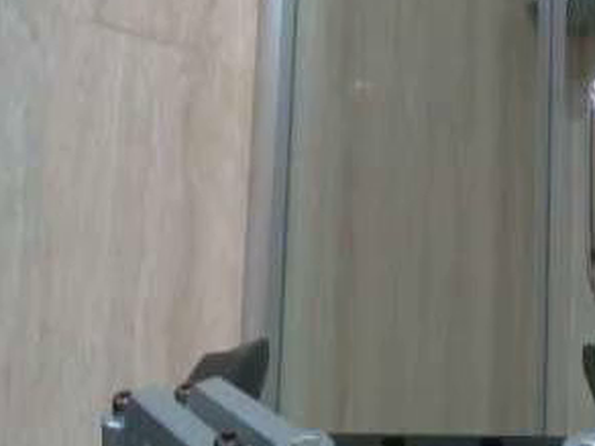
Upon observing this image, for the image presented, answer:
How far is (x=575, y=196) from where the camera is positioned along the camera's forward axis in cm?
53.6

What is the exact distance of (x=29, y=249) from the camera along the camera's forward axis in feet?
2.24

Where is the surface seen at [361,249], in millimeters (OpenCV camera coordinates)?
(71, 21, 729)

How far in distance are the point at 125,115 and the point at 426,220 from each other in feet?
1.09

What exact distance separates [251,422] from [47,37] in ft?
2.01

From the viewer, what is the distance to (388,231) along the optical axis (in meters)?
0.70

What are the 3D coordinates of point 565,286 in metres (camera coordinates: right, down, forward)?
(0.229, 0.041, 0.548)

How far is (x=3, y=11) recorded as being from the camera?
65.8 cm

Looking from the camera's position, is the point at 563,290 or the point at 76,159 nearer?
the point at 563,290

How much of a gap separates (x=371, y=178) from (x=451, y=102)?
0.12 m

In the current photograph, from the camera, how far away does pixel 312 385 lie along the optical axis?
2.554ft

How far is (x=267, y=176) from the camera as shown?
822mm

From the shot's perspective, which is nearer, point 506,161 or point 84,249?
point 506,161

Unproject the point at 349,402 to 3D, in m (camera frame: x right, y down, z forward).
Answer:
(0.058, 0.144, 0.732)

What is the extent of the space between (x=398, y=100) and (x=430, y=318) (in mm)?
176

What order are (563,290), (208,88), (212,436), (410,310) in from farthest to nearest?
(208,88) → (410,310) → (563,290) → (212,436)

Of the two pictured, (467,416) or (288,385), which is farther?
(288,385)

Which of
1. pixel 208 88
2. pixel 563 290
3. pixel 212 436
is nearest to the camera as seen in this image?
pixel 212 436

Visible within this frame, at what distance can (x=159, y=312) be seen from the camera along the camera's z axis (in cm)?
76.9

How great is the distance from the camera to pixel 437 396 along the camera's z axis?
25.32 inches

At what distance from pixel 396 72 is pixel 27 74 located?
36.4 cm

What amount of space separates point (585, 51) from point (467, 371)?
245 millimetres

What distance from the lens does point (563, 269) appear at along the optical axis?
547 mm
